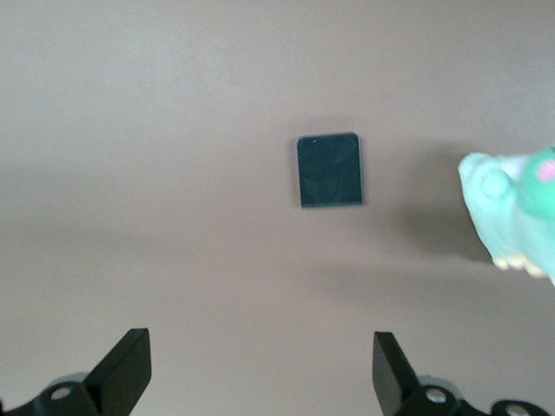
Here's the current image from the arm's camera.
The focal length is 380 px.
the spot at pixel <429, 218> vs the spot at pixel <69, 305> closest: spot at pixel <429, 218>
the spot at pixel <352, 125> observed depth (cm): 43.7
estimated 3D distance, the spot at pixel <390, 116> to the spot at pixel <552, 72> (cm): 18.1
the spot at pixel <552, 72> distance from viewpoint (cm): 40.2
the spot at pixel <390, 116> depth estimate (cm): 43.0
